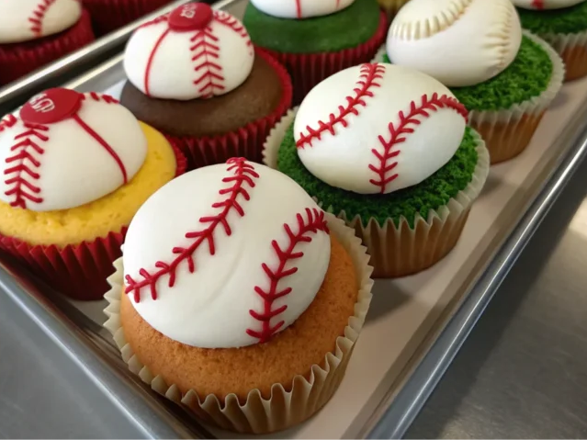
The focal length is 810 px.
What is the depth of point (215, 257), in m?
0.214
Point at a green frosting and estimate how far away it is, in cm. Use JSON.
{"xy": [386, 201], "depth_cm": 26.6}
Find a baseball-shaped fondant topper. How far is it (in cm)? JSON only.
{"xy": [226, 255], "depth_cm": 21.4}
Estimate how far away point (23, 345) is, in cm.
27.9
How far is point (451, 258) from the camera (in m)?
0.297
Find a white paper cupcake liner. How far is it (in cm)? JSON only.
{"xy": [277, 396], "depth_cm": 22.6}
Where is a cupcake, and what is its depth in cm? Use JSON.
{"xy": [240, 304], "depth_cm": 21.4}
